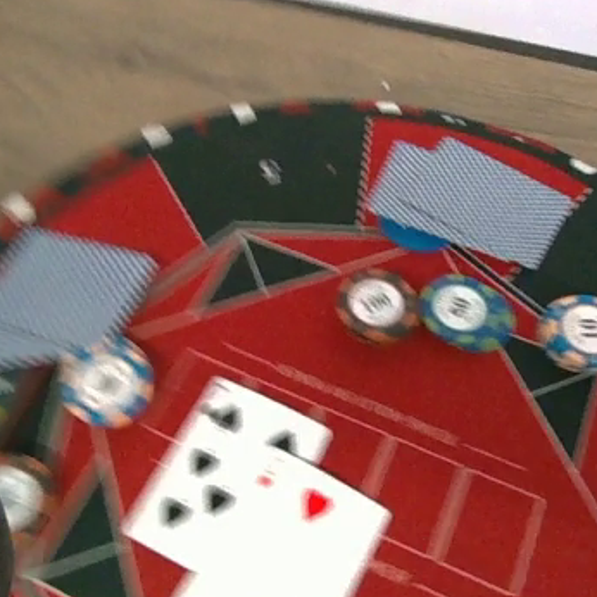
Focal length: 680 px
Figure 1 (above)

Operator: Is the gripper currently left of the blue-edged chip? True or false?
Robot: True
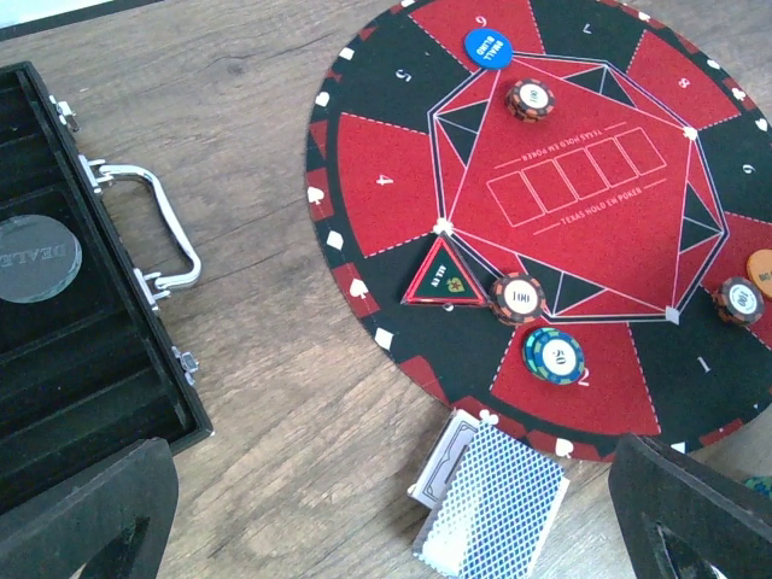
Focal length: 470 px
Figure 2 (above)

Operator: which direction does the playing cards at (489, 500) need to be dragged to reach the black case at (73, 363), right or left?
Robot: Left
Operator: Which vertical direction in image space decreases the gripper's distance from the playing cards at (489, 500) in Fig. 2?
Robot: Down
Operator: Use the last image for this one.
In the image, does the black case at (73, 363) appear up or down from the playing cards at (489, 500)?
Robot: Up
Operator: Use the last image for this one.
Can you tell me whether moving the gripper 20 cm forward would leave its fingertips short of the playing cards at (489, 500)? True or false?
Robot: False
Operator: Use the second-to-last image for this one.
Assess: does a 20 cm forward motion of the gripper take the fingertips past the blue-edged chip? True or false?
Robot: False
